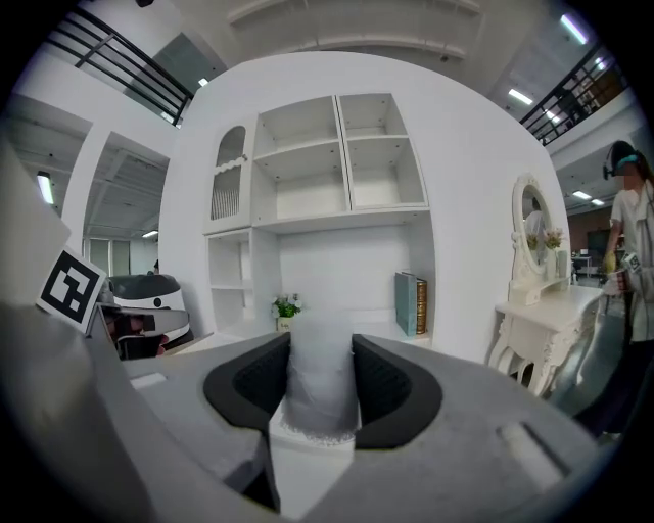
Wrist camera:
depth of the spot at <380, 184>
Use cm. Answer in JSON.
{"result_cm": 73.1}

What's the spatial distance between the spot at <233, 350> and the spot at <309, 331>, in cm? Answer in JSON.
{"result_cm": 4.8}

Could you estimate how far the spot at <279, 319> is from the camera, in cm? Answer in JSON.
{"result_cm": 71.5}

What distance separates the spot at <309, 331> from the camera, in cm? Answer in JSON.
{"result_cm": 9.7}

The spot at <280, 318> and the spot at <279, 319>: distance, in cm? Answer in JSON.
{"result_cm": 0.9}

